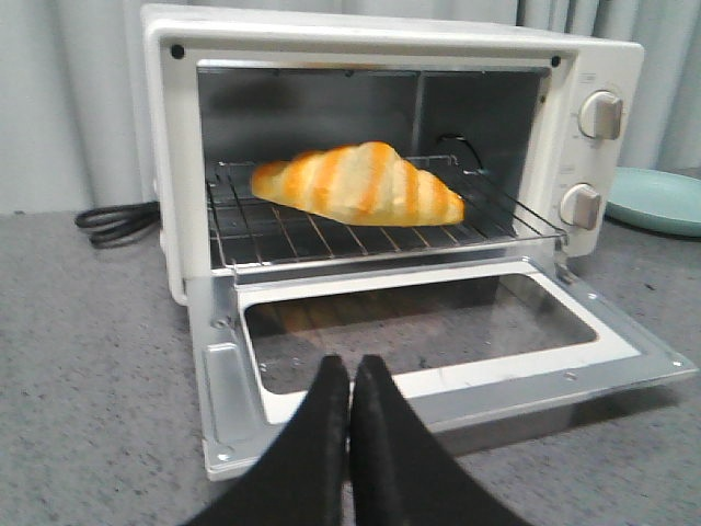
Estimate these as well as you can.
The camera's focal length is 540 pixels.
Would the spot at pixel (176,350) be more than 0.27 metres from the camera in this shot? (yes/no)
Yes

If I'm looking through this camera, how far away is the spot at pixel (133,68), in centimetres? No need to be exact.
57 centimetres

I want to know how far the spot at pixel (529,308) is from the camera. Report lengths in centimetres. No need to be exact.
42 centimetres

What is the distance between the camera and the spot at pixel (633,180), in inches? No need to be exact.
29 inches

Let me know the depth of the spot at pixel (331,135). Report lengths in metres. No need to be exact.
0.59 metres

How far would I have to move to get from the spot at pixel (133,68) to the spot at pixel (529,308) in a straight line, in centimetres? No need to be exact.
46 centimetres

